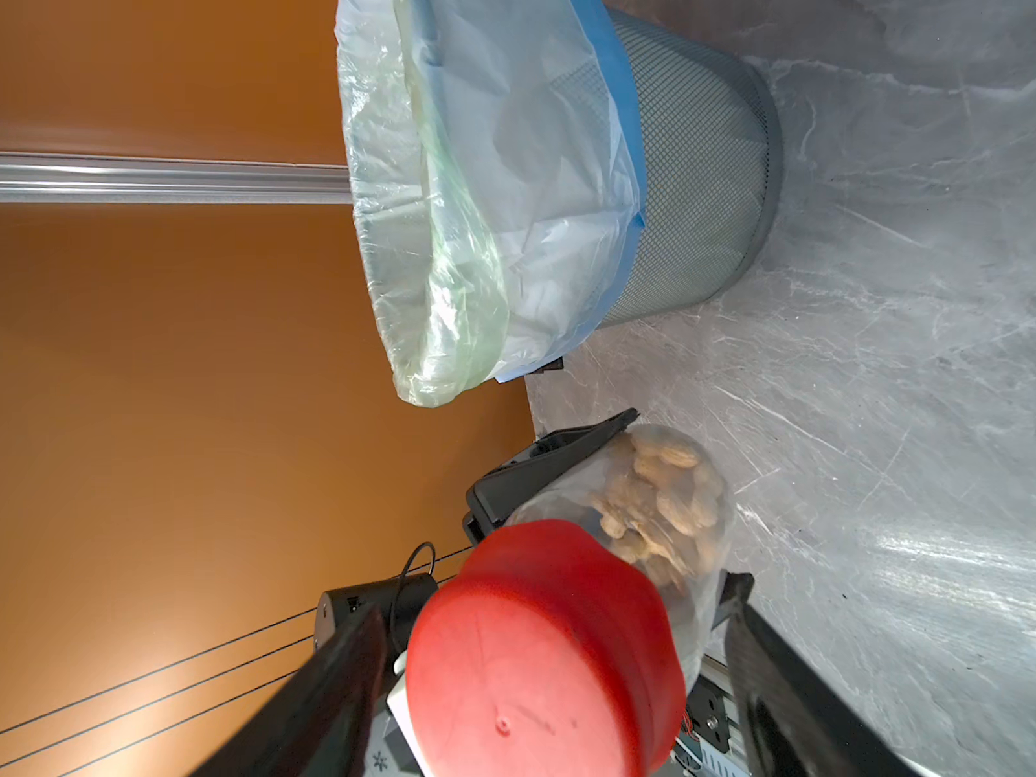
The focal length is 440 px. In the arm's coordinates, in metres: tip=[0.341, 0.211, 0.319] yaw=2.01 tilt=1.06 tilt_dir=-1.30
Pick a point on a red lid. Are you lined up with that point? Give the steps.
Red lid: pixel (543, 665)
Going straight down, the gripper lands at: (556, 627)
Offset right in the image ≈ 0.001 m
Offset up in the image ≈ -0.007 m
Image right, in the arm's axes = (cos(yaw), sin(yaw)) = (cos(2.01), sin(2.01)) = (-0.425, 0.905)
Image up, in the arm's axes = (-sin(yaw), cos(yaw)) = (-0.905, -0.425)
Move = offset right × image right + offset up × image up = 0.001 × (-0.425, 0.905) + (-0.007) × (-0.905, -0.425) = (0.006, 0.004) m
Goal = tip + move = (0.341, 0.211) + (0.006, 0.004) = (0.347, 0.215) m
Distance to move = √(0.006² + 0.004²) = 0.007 m
Lined up (within 0.02 m)? 0.007 < 0.02, so yes
